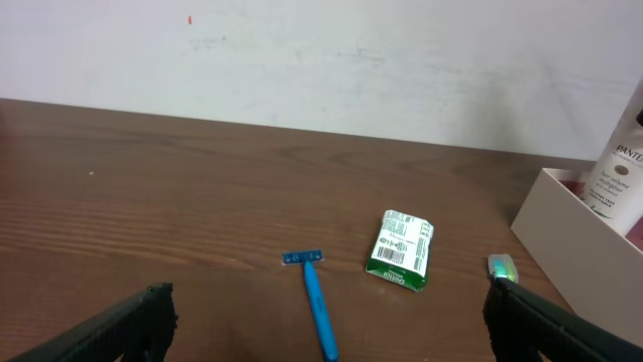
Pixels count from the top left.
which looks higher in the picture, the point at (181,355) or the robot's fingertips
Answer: the robot's fingertips
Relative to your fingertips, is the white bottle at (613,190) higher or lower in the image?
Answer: higher
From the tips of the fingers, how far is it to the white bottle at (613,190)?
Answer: 0.345 metres
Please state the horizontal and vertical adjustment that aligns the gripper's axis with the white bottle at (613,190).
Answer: right: 0.272 metres, down: 0.069 metres
